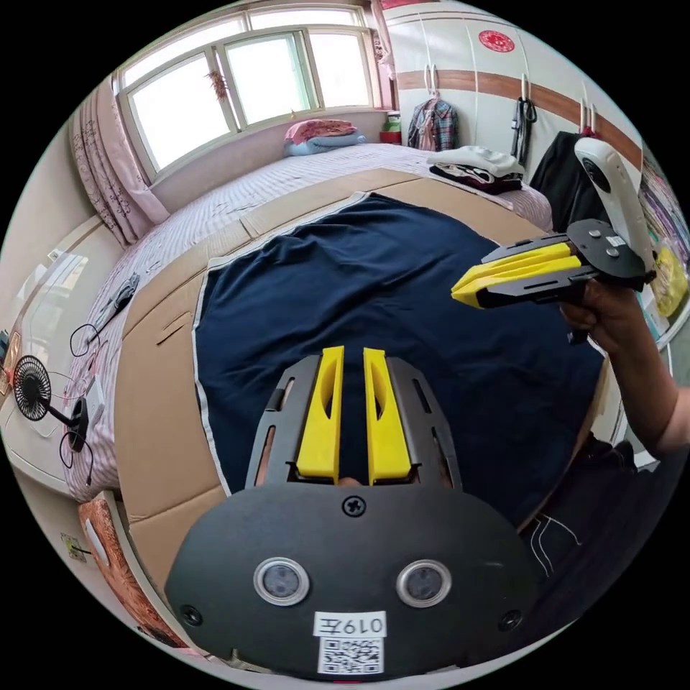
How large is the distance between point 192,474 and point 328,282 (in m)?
0.447

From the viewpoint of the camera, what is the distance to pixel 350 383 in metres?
0.294

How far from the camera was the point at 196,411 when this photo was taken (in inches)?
12.07

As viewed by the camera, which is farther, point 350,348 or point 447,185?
point 447,185

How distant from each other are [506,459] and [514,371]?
141mm

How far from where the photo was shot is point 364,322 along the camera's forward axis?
0.341 metres

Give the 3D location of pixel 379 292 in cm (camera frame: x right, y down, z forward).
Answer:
(5.8, -11.0, 36.9)

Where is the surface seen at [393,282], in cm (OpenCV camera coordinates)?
(8.7, -13.3, 37.4)

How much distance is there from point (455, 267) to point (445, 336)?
0.640ft

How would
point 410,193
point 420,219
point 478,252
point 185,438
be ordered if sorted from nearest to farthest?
point 185,438
point 478,252
point 420,219
point 410,193

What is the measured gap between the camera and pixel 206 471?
9.83 inches

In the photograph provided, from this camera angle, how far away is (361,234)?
19.20 inches

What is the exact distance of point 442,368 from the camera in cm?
28.7

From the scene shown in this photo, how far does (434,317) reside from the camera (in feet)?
1.088

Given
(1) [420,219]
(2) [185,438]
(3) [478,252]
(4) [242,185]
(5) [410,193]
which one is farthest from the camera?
(4) [242,185]

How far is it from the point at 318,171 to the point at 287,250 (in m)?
1.234

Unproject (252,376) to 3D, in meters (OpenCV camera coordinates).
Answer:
(-0.163, 0.043, 0.321)

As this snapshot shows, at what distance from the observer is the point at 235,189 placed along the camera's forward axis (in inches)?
52.76

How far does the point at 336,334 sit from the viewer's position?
33.6 centimetres

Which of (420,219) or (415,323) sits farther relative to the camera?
(420,219)

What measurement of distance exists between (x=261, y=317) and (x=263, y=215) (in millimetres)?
620

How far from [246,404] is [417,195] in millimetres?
897

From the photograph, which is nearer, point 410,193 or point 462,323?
point 462,323
